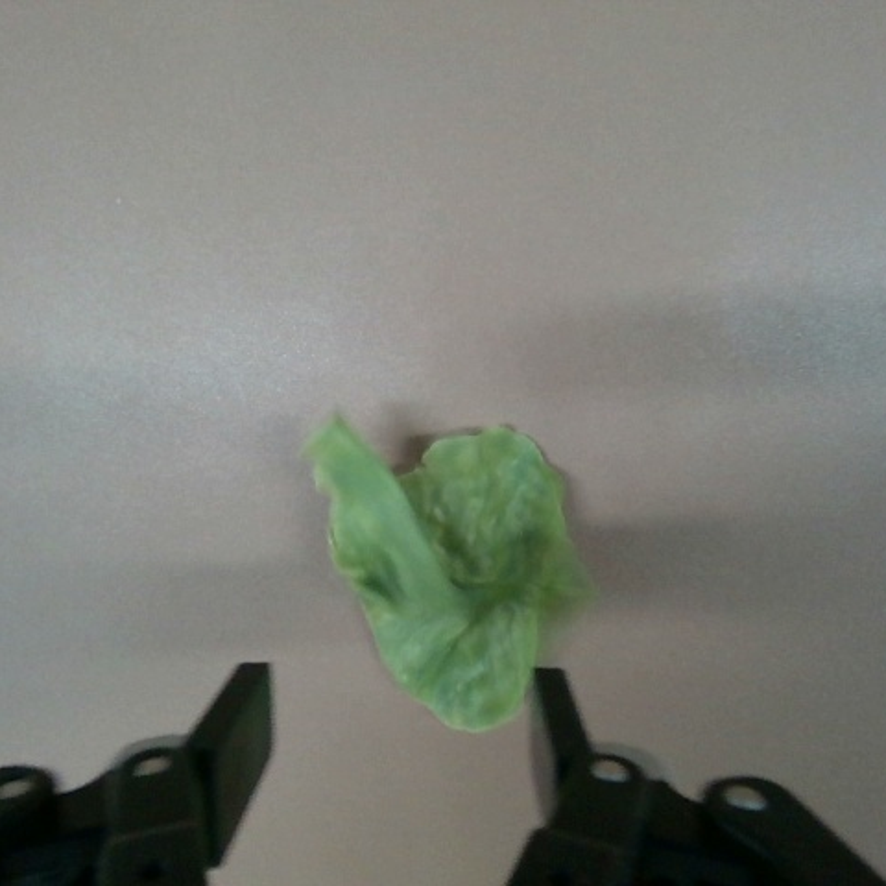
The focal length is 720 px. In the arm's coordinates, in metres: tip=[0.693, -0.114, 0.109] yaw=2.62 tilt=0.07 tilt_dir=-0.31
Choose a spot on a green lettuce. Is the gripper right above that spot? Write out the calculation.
Green lettuce: at (453, 552)
Where the gripper would land: (439, 582)
Gap right in the picture ≈ 0.006 m
Gap up in the picture ≈ 0.012 m
Picture right, in the arm's axes = (cos(yaw), sin(yaw)) = (cos(2.62), sin(2.62)) = (-0.867, 0.498)
Picture up, in the arm's axes = (-sin(yaw), cos(yaw)) = (-0.498, -0.867)
Move = gap right * picture right + gap up * picture up = 0.006 * (-0.867, 0.498) + 0.012 * (-0.498, -0.867) = (-0.011, -0.007) m
Target = tip + move = (0.693, -0.114) + (-0.011, -0.007) = (0.682, -0.121) m
Distance to move = sqrt((-0.011)^2 + (-0.007)^2) = 0.013 m
Lined up (within 0.02 m)? 0.013 < 0.02, so yes
